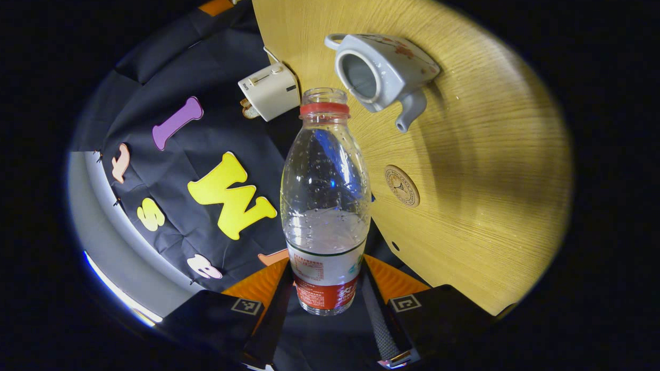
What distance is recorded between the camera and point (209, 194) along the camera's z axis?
60.3 centimetres

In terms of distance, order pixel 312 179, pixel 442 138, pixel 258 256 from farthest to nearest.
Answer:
pixel 258 256
pixel 442 138
pixel 312 179

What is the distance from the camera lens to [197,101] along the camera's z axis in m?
0.498

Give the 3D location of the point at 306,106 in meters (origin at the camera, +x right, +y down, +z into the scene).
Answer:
(-0.012, -0.049, 0.083)

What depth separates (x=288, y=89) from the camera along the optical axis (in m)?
0.401

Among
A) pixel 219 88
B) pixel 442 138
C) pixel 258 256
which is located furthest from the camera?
pixel 258 256

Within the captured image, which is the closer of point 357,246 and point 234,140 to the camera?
point 357,246

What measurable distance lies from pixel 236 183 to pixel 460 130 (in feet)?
2.317

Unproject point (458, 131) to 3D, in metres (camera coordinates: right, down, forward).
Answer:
(0.124, -0.060, 0.122)

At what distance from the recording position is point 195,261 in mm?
652

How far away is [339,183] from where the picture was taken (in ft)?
0.276

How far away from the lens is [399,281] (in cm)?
8.5

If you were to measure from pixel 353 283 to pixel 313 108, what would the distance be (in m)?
0.135

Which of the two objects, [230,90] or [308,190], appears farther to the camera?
[230,90]

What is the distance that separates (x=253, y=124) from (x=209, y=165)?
0.895ft

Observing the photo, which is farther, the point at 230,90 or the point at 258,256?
the point at 258,256

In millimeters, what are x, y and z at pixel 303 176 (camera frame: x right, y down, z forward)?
(-13, -5, 84)

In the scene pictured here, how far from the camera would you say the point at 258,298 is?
0.222 ft

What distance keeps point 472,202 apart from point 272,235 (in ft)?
2.315

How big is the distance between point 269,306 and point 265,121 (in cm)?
66.2

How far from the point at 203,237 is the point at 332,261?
2.873 feet

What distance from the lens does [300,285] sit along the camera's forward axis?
105 mm

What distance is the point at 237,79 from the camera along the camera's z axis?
0.506m
